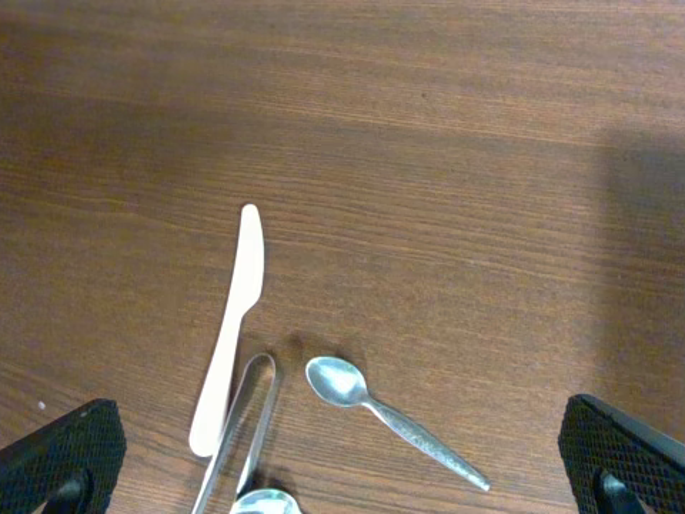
hey which is further back, the point at (354, 73) or the point at (460, 434)
the point at (354, 73)
Is the point at (508, 490) more in the foreground than the point at (461, 166)? (Y/N)
Y
How far away does the point at (605, 470) sit from the point where this was shot?
about 8.0 cm
How far off is the point at (413, 300) from whoever took this picture?
about 32.1 cm
how far away is the point at (224, 250) from the camera in this shot
about 35.1 cm
